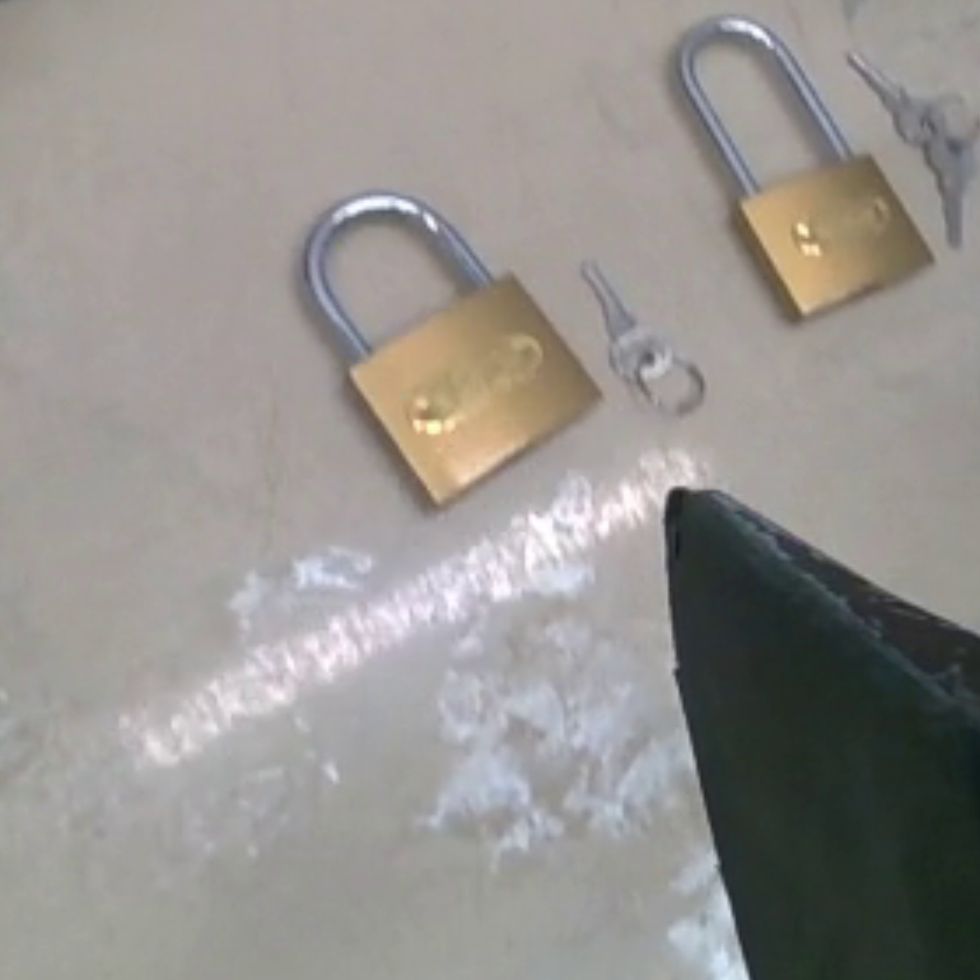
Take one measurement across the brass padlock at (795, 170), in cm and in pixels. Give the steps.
True size ≈ 11.6 cm
Endpoints: (707, 18), (865, 291)
Apparent size = sqrt((865 - 707)^2 + (291 - 18)^2) = 315 px
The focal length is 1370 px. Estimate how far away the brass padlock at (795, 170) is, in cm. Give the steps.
Depth = focal length * true size / apparent size = 1370 * 11.6 / 315 = 50.5 cm
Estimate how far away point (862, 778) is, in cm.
9.3
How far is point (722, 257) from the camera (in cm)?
47.1
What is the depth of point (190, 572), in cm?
40.7
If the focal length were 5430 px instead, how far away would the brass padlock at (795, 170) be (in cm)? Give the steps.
Depth = focal length * true size / apparent size = 5430 * 11.6 / 315 = 200.0 cm
